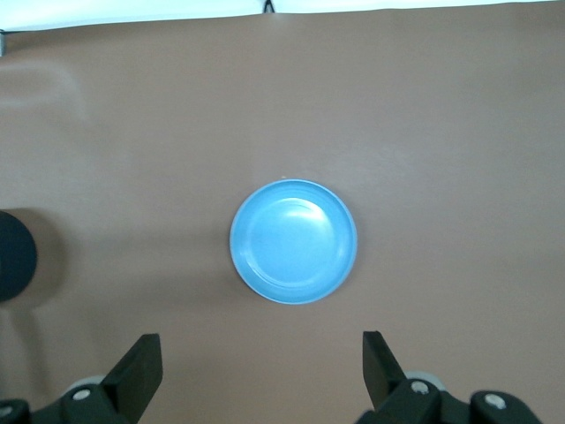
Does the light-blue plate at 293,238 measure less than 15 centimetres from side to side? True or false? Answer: False.
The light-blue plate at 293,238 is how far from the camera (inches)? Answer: 21.9 inches.
